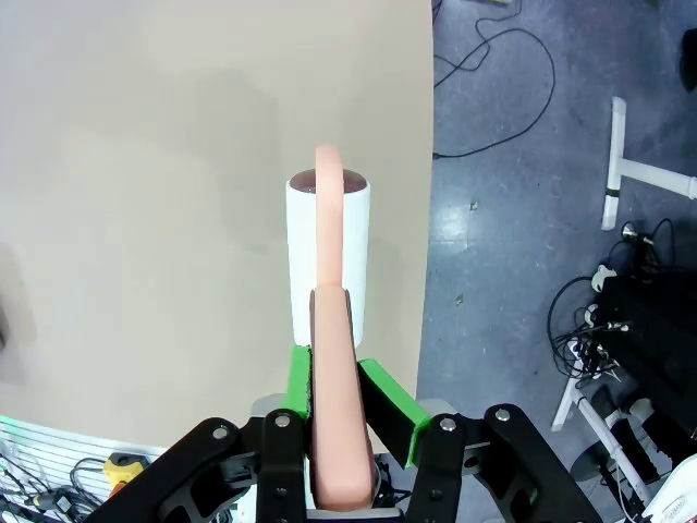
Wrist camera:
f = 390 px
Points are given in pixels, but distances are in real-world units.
As the crow flies, pixel (622,258) to pixel (191,89) is 172 cm.
As the crow flies, pixel (266,231) to pixel (535,59) is 127 cm.
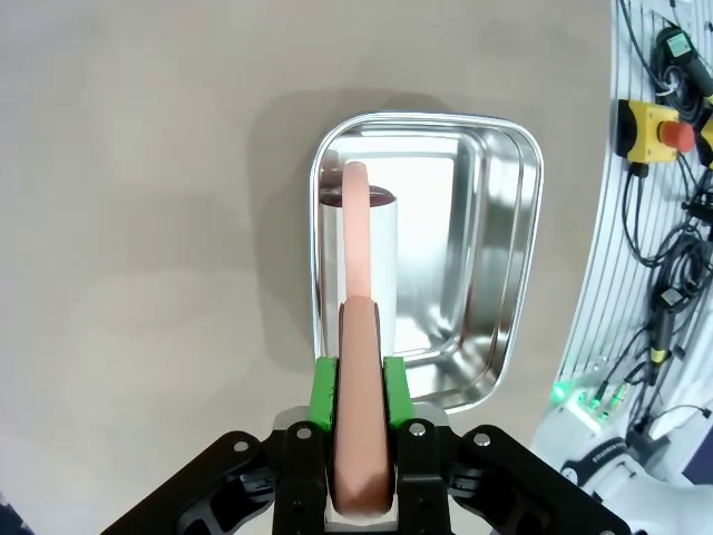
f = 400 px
As the crow flies, pixel (476,376) to pixel (185,435) is 22 cm.
As the crow flies, pixel (572,428) to pixel (596,136) is 49 cm.
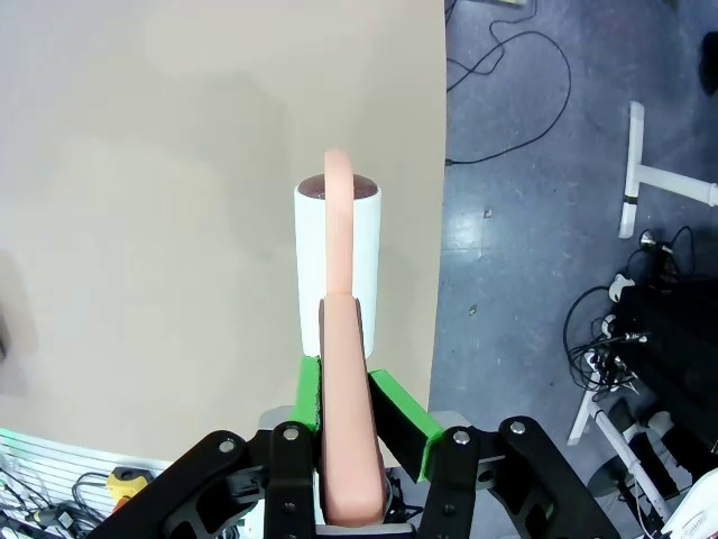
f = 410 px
As the crow flies, pixel (618,213) to pixel (102,320) is 161 cm.
As the crow flies, pixel (43,47) to pixel (278,322) is 36 cm.
